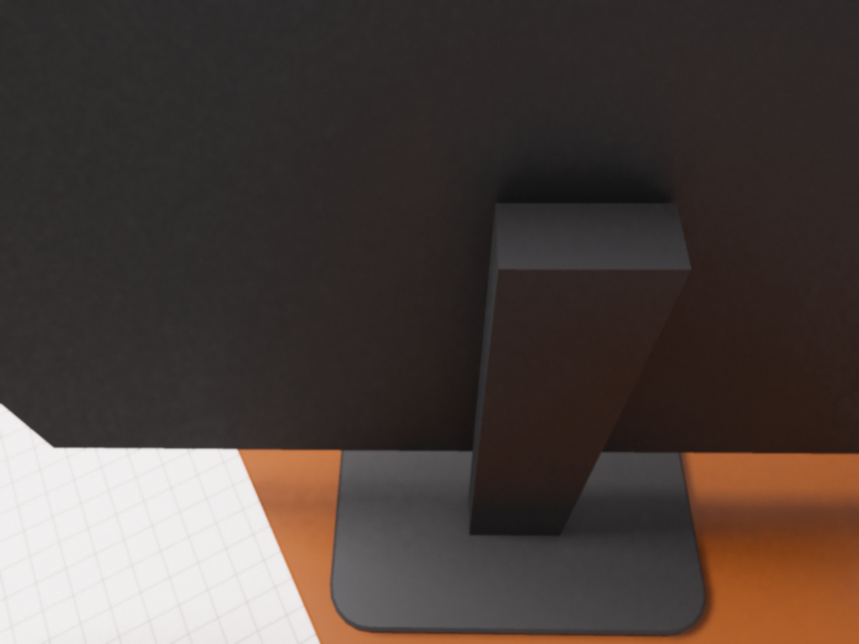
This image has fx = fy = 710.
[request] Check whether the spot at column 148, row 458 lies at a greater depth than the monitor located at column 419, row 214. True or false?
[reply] True.
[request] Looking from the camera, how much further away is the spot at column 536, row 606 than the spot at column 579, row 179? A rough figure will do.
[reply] Roughly 20 centimeters.
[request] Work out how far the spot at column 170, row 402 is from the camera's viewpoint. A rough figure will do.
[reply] Roughly 34 centimeters.
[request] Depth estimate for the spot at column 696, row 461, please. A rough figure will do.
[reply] Roughly 47 centimeters.
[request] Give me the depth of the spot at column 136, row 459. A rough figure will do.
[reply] Roughly 126 centimeters.
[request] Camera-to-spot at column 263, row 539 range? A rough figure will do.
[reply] Roughly 118 centimeters.
